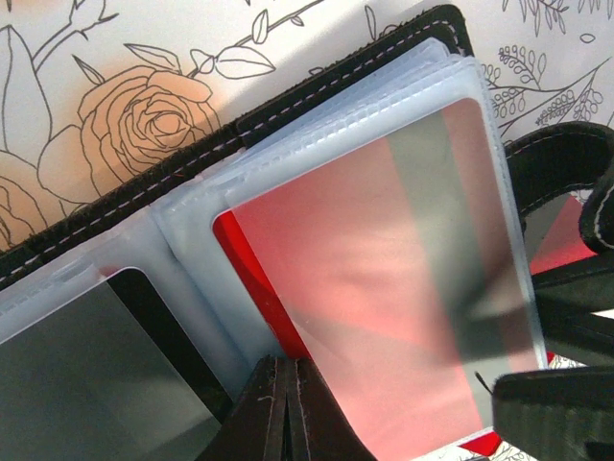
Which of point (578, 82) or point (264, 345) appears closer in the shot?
point (264, 345)

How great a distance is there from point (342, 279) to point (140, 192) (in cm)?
4.3

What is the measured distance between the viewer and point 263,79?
0.272ft

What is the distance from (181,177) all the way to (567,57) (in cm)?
10.8

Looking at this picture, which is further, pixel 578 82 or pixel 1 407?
pixel 578 82

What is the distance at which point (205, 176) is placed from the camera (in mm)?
75

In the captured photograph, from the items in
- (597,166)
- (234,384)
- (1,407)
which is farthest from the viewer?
(597,166)

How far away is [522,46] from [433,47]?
0.038 metres

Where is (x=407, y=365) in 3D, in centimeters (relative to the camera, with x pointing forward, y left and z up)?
(9.8, -2.3, -3.1)

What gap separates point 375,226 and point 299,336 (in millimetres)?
28

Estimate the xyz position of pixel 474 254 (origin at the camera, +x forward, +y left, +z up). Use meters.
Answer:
(0.090, -0.035, -0.005)

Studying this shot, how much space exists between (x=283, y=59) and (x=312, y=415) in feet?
0.218

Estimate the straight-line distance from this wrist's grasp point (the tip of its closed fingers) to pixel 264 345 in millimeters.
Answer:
14

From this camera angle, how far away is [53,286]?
0.215 ft

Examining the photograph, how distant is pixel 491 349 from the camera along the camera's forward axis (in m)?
0.102

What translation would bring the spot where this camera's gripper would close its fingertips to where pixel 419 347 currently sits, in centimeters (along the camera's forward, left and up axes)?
(0.1, -3.0, 0.8)

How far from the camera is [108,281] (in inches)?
2.72

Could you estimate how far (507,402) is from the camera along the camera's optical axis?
8.5 cm

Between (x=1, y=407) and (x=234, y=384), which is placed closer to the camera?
(x=1, y=407)

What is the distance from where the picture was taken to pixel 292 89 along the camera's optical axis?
84 mm

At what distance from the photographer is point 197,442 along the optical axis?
0.274 feet

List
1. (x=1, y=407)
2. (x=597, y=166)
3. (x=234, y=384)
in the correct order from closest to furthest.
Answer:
(x=1, y=407), (x=234, y=384), (x=597, y=166)

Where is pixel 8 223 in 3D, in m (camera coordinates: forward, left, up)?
(0.070, 0.053, 0.001)

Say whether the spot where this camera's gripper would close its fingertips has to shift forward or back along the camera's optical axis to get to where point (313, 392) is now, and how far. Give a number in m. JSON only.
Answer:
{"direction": "back", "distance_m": 0.022}

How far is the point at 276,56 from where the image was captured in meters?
0.083

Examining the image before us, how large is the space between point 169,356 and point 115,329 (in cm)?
1.2

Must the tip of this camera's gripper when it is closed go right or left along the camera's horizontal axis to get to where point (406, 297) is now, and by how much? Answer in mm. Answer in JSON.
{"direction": "right", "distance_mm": 26}
